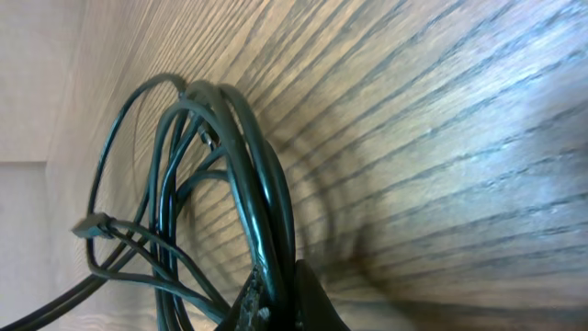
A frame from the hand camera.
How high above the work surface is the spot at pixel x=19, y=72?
5.8 cm.

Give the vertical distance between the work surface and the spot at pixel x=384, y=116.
0.0 cm.

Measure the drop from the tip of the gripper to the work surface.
2.1 cm.

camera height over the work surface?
8.6 cm.

